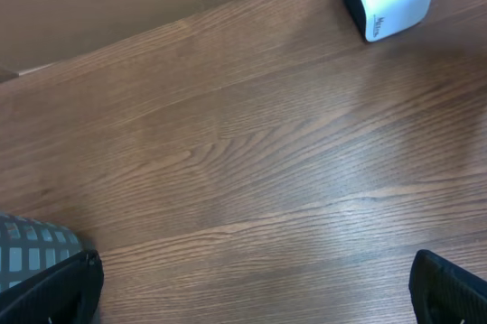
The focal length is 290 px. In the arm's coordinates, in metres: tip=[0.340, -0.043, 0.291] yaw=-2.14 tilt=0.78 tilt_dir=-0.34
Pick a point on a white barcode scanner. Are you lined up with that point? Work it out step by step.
White barcode scanner: at (383, 16)
Spot straight below the gripper: (300, 256)
Gap right in the image ≈ 0.125 m
Gap up in the image ≈ 0.309 m
Image right, in the arm's axes = (cos(yaw), sin(yaw)) = (cos(-2.14), sin(-2.14)) = (-0.539, -0.842)
Image up, in the arm's axes = (-sin(yaw), cos(yaw)) = (0.842, -0.539)
Move = gap right * image right + gap up * image up = 0.125 * (-0.539, -0.842) + 0.309 * (0.842, -0.539) = (0.193, -0.272) m
New position = tip + move = (0.340, -0.043) + (0.193, -0.272) = (0.533, -0.315) m
Length of the move = sqrt(0.193^2 + (-0.272)^2) = 0.334 m
Lined up (within 0.02 m)? 0.334 >= 0.02, so no
